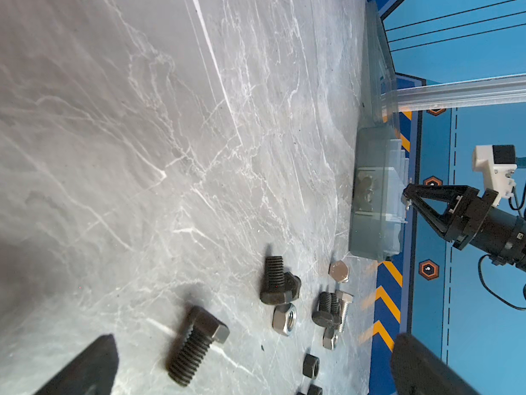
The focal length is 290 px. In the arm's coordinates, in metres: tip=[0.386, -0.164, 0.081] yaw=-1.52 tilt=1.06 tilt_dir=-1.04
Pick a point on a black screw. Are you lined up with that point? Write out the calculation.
Black screw: at (210, 329)
Going straight down, the gripper lands at: (126, 303)
Offset right in the image ~ 0.035 m
Offset up in the image ~ -0.022 m
Image right, in the arm's axes = (cos(yaw), sin(yaw)) = (cos(-1.52), sin(-1.52)) = (0.051, -0.999)
Image up, in the arm's axes = (-sin(yaw), cos(yaw)) = (0.999, 0.051)
Move = offset right * image right + offset up * image up = 0.035 * (0.051, -0.999) + (-0.022) * (0.999, 0.051) = (-0.020, -0.036) m
Goal = tip + move = (0.386, -0.164) + (-0.020, -0.036) = (0.366, -0.200) m
Length of the move = sqrt((-0.020)**2 + (-0.036)**2) = 0.041 m
Lined up (within 0.02 m)? 0.041 >= 0.02, so no
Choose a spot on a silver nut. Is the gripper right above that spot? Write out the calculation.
Silver nut: at (284, 317)
Going straight down, the gripper lands at: (126, 303)
Offset right in the image ~ 0.139 m
Offset up in the image ~ -0.061 m
Image right, in the arm's axes = (cos(yaw), sin(yaw)) = (cos(-1.52), sin(-1.52)) = (0.051, -0.999)
Image up, in the arm's axes = (-sin(yaw), cos(yaw)) = (0.999, 0.051)
Move = offset right * image right + offset up * image up = 0.139 * (0.051, -0.999) + (-0.061) * (0.999, 0.051) = (-0.054, -0.142) m
Goal = tip + move = (0.386, -0.164) + (-0.054, -0.142) = (0.332, -0.306) m
Length of the move = sqrt((-0.054)**2 + (-0.142)**2) = 0.152 m
Lined up (within 0.02 m)? 0.152 >= 0.02, so no
